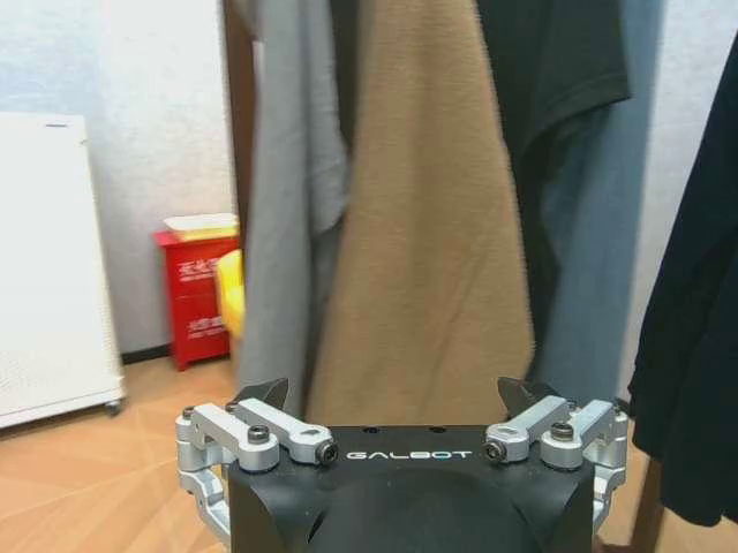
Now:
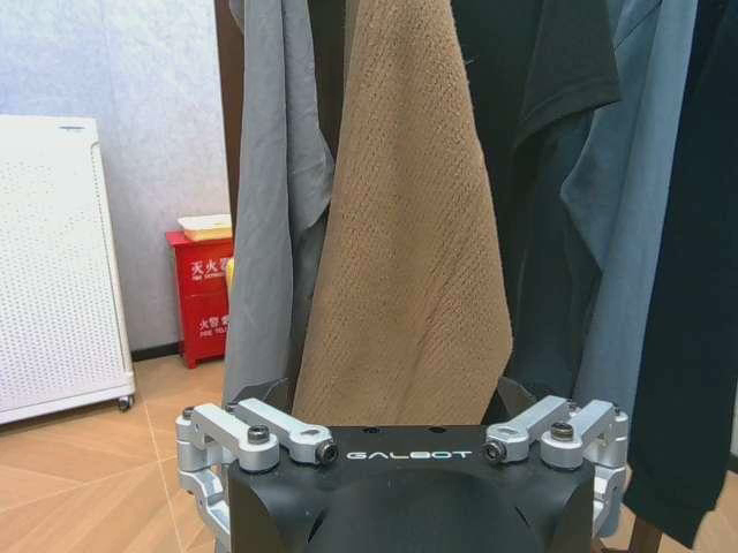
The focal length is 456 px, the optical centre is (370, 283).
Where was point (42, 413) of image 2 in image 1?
[28, 418]
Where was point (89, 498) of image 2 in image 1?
[79, 505]
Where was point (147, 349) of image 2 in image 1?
[136, 352]
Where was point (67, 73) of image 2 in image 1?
[50, 70]
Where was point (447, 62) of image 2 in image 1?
[470, 60]
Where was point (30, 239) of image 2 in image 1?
[14, 240]
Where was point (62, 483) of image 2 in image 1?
[51, 490]
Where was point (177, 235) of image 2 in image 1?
[165, 236]
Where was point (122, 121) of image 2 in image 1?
[108, 119]
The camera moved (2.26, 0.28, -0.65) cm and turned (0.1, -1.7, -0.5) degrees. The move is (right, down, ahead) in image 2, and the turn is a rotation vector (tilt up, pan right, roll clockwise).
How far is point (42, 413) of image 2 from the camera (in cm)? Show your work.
Match in image 1: (28, 418)
Lens distortion: small
With the camera's turn undone = (28, 418) rotated by (-0.1, 1.7, 0.5) degrees = (47, 413)
Shift in x = 47 - 42 = 5 px, too small to triangulate
Depth ≈ 153.2 cm
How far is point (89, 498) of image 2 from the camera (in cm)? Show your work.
Match in image 1: (79, 505)
Lens distortion: small
With the camera's turn undone = (79, 505) rotated by (-0.1, 1.7, 0.5) degrees = (96, 499)
Shift in x = 96 - 89 = 7 px, too small to triangulate
Depth ≈ 124.1 cm
